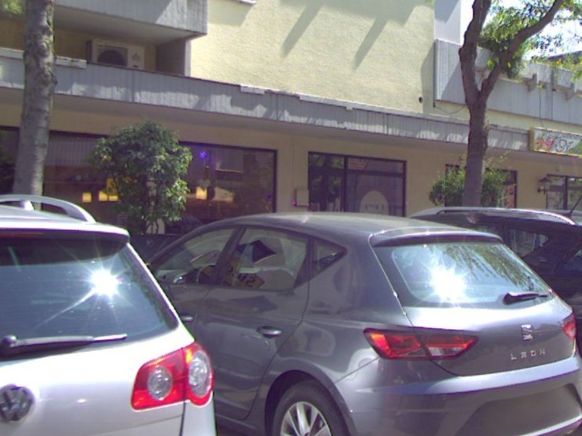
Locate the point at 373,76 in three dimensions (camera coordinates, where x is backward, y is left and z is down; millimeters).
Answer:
(-16838, -1833, -3002)

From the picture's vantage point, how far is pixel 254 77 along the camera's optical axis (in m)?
14.9

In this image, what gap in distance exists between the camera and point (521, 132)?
16720 mm

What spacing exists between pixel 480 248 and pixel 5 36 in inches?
383

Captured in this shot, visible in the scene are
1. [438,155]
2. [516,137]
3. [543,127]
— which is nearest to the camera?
[516,137]

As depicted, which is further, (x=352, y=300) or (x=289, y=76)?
(x=289, y=76)

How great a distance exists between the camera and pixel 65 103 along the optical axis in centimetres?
1195

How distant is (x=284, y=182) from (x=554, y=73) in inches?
381

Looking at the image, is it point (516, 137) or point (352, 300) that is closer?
point (352, 300)

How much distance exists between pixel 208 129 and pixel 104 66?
12.1ft

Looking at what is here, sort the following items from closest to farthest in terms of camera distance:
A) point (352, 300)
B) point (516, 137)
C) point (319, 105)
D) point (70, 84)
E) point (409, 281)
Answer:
1. point (352, 300)
2. point (409, 281)
3. point (70, 84)
4. point (319, 105)
5. point (516, 137)

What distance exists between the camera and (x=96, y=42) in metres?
12.2

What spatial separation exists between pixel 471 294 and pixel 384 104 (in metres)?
10.6

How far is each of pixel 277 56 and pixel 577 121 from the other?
35.1ft

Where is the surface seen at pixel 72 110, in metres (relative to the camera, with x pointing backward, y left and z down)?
(-12.69, 3.53, -1.69)

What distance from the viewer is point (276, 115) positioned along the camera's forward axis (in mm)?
12677

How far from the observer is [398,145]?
57.0 ft

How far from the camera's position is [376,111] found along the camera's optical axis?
14037mm

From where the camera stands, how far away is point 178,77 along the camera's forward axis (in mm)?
11574

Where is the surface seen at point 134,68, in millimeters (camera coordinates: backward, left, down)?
(-12610, 2517, -2335)

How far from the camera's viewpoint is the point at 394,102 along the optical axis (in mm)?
17244

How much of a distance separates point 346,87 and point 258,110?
4.42 metres

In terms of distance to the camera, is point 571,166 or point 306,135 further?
point 571,166
